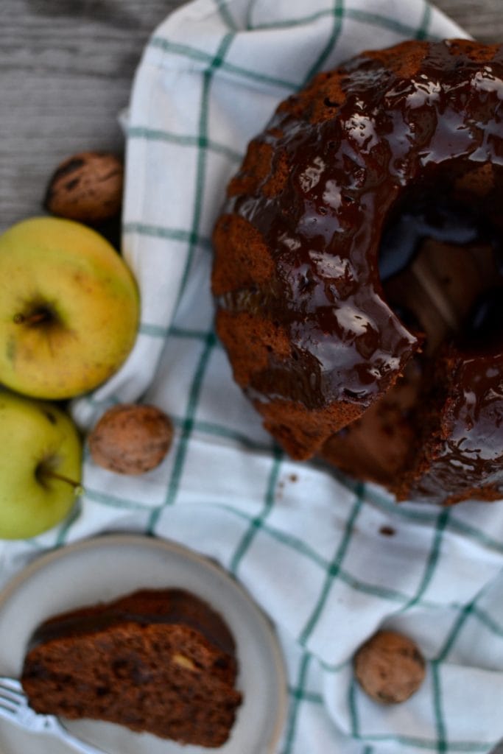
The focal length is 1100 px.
Question: Hey, how wide's the walnut shell at (130, 438) in millimetres?
Answer: 33

Question: I'd like the real length of the slice of cake, please. [millimetres]
Answer: 97

Question: What is the distance between the slice of cake at (138, 666) and the walnut shell at (130, 438), measured point to point in millimetres?
Answer: 108

